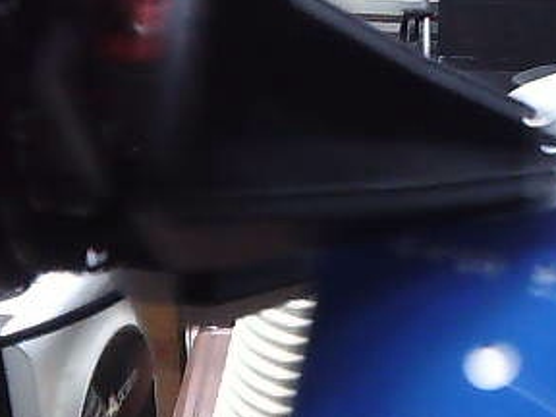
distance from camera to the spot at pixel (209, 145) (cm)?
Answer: About 14.6 centimeters.
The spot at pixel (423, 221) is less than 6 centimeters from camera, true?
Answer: No.
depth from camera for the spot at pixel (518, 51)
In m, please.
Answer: About 2.497 meters.
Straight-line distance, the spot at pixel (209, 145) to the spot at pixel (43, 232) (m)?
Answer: About 0.032 meters.
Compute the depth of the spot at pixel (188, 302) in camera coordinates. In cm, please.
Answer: About 17.3 centimeters.
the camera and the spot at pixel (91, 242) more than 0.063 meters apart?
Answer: Yes.
